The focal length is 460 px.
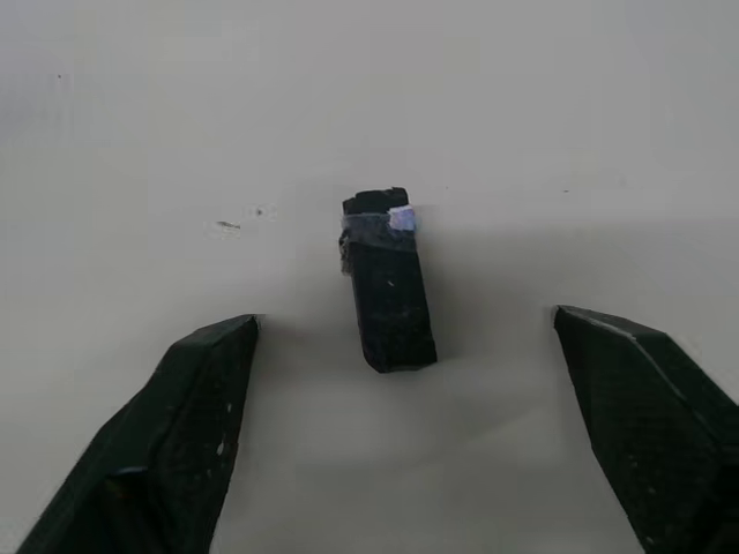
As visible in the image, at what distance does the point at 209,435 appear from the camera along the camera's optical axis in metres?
0.073

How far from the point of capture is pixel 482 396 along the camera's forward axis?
10.0 cm

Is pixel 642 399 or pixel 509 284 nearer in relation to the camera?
pixel 642 399

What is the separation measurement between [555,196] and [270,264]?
0.243 feet

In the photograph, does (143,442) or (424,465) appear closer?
(143,442)

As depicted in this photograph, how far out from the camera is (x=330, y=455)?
9.5cm

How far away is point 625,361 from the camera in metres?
0.074

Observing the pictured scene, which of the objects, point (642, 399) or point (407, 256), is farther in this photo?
point (407, 256)

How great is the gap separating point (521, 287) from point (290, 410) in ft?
0.197

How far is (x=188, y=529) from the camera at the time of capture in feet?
0.219

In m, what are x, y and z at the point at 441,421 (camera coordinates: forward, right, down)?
(0.098, 0.017, 0.031)

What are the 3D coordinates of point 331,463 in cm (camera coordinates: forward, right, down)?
(9.5, -0.7, 3.9)

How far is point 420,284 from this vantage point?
95mm

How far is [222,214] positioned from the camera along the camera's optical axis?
0.114 m

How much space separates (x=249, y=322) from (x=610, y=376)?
0.069 m

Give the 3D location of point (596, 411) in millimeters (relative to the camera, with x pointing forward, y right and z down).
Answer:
(84, 43, 25)

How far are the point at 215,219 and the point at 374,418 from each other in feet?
0.202

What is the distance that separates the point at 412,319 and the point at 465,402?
23 millimetres

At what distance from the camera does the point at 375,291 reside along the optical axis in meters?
0.094

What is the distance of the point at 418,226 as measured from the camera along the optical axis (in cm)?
11.2
